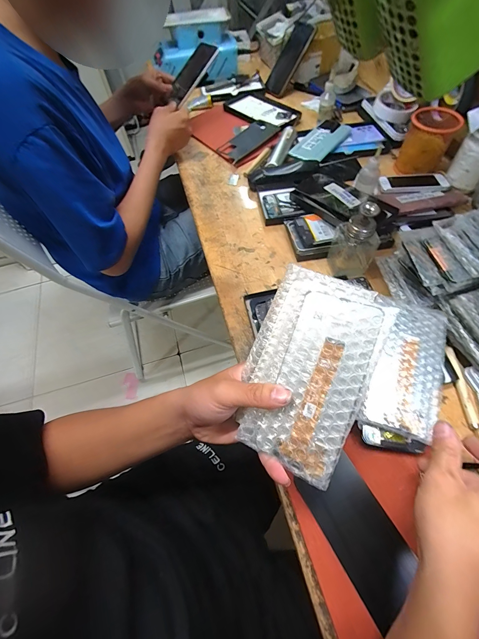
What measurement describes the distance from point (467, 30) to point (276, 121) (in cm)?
55.2

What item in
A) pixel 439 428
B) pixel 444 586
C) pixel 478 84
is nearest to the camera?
pixel 444 586

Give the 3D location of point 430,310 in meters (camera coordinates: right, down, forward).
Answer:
(0.256, -0.012, 0.386)

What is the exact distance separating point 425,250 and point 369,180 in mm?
204

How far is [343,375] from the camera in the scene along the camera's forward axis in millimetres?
255

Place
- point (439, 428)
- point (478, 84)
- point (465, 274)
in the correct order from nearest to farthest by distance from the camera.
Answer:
point (439, 428)
point (465, 274)
point (478, 84)

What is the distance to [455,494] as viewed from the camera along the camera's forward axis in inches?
9.27

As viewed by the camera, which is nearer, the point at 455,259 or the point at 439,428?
the point at 439,428

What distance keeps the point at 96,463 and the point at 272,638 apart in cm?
31.1

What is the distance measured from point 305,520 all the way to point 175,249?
588mm

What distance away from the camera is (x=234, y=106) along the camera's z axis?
0.734 meters

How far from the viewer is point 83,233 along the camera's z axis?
51.4 cm

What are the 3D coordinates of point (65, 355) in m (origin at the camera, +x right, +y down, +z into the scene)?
(-0.704, 0.146, 1.170)

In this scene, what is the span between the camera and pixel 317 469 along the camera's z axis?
25.0 centimetres

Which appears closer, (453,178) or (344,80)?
(453,178)

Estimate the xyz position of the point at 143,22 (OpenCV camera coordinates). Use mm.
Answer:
(-212, -659, 641)

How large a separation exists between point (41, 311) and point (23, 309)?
6.9 cm

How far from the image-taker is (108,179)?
0.545 m

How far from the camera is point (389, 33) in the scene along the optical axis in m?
0.252

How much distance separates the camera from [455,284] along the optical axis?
1.166ft

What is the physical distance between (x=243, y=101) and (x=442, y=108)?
0.452 meters

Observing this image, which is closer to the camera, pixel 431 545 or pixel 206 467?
pixel 431 545

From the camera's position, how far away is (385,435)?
33.8 cm
